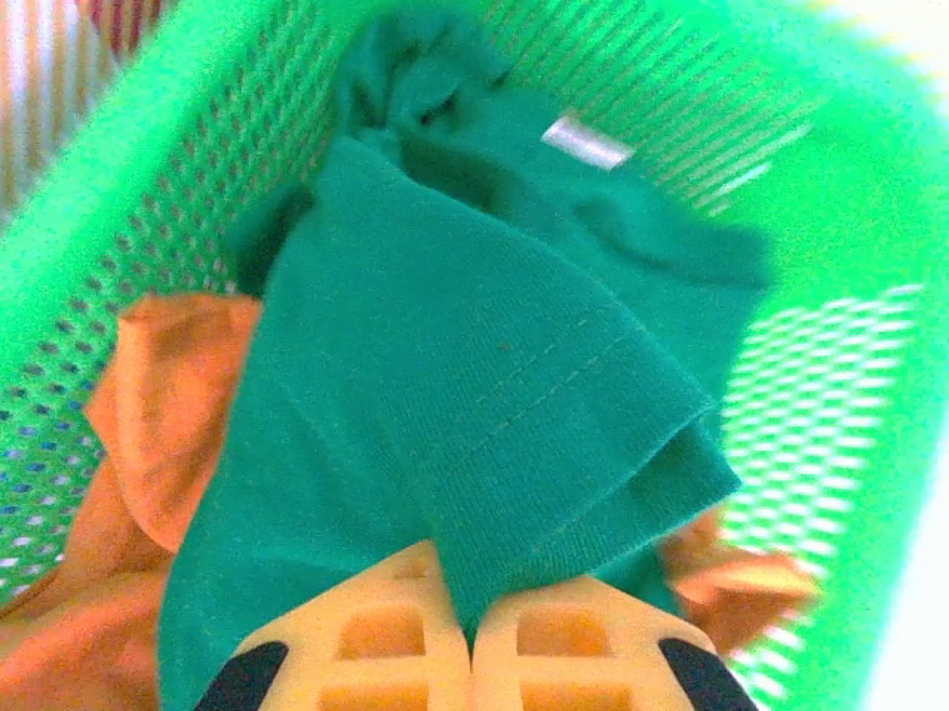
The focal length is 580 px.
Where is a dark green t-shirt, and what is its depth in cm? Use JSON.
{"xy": [475, 385], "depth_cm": 9.6}
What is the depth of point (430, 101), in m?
0.229
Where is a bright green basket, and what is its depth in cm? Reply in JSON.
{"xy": [831, 371], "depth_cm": 20.6}
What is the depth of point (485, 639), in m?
0.063
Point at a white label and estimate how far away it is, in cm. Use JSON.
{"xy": [586, 144], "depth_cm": 21.6}
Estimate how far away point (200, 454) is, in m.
0.186
